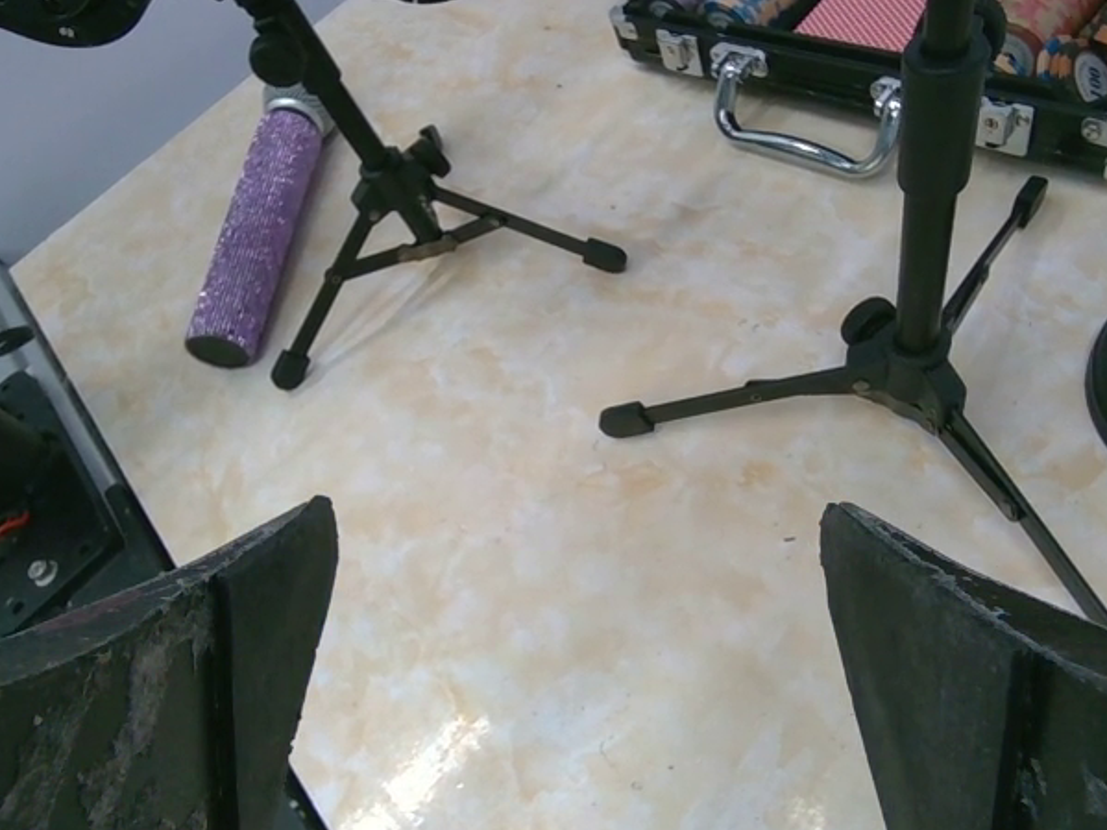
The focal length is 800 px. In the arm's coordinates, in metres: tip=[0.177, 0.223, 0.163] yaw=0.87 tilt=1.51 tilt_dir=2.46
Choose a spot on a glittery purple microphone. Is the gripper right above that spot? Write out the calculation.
Glittery purple microphone: at (255, 235)
Going straight down, the gripper lands at: (729, 733)
Gap right in the picture ≈ -0.246 m
Gap up in the picture ≈ 0.291 m
Picture right, in the arm's axes = (cos(yaw), sin(yaw)) = (cos(0.87), sin(0.87)) = (0.645, 0.764)
Picture up, in the arm's axes = (-sin(yaw), cos(yaw)) = (-0.764, 0.645)
Move = gap right × picture right + gap up × picture up = -0.246 × (0.645, 0.764) + 0.291 × (-0.764, 0.645) = (-0.381, 0.000) m
Target = tip + move = (0.177, 0.223) + (-0.381, 0.000) = (-0.204, 0.223) m
Distance to move = √((-0.381)² + 0.000²) = 0.381 m
Lined up (within 0.02 m)? 0.381 ≥ 0.02, so no
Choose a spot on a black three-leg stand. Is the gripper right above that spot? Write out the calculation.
Black three-leg stand: at (398, 182)
Going straight down, the gripper lands at: (729, 733)
Gap right in the picture ≈ -0.129 m
Gap up in the picture ≈ 0.256 m
Picture right, in the arm's axes = (cos(yaw), sin(yaw)) = (cos(0.87), sin(0.87)) = (0.645, 0.764)
Picture up, in the arm's axes = (-sin(yaw), cos(yaw)) = (-0.764, 0.645)
Move = gap right × picture right + gap up × picture up = -0.129 × (0.645, 0.764) + 0.256 × (-0.764, 0.645) = (-0.279, 0.067) m
Target = tip + move = (0.177, 0.223) + (-0.279, 0.067) = (-0.102, 0.290) m
Distance to move = √((-0.279)² + 0.067²) = 0.287 m
Lined up (within 0.02 m)? 0.287 ≥ 0.02, so no
